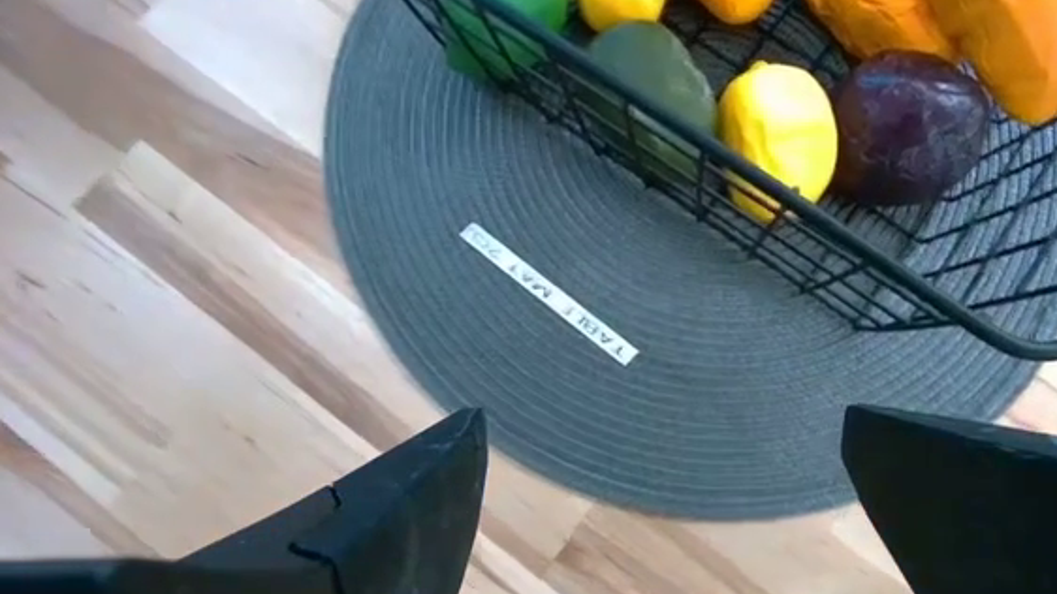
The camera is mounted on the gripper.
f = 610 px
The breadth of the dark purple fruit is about six centimetres.
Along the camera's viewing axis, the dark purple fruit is twenty-four centimetres out.
